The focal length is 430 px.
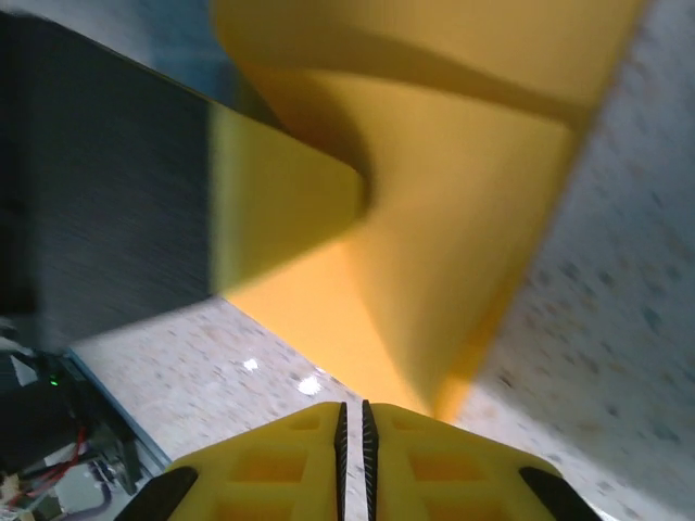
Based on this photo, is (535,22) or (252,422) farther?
(252,422)

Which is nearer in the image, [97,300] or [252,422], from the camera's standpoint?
[97,300]

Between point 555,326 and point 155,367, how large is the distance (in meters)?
0.220

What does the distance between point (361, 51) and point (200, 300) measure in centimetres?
6.4

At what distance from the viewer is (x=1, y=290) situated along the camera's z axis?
0.270 feet

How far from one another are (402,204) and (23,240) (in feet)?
0.249

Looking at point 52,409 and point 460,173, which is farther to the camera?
point 52,409

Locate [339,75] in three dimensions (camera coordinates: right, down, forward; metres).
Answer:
(-0.002, -0.045, 0.100)

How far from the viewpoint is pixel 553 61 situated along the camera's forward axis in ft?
0.233

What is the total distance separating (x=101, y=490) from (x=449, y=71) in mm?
473

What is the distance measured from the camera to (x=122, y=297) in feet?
0.254

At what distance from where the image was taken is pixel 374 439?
7.3 centimetres

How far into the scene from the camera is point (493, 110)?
0.262 ft

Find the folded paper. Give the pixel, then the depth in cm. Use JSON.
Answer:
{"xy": [456, 217], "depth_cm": 9.2}

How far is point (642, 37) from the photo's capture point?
0.207ft

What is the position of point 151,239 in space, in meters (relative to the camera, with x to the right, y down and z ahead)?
(-0.035, -0.005, 0.075)

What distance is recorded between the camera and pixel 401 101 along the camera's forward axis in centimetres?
9.2

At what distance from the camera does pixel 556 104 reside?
7.3cm
